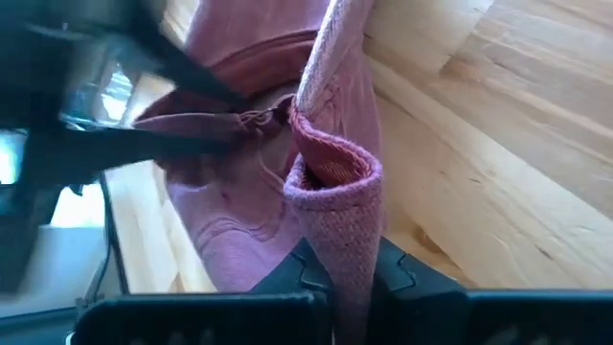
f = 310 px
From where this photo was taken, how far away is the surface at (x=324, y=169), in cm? 8.3 centimetres
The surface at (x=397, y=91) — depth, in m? 0.148 metres
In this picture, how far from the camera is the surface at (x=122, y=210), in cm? 37.1 centimetres
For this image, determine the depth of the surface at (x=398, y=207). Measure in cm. 13.9 centimetres
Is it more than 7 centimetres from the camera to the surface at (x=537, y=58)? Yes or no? yes
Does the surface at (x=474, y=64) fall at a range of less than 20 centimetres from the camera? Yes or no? yes
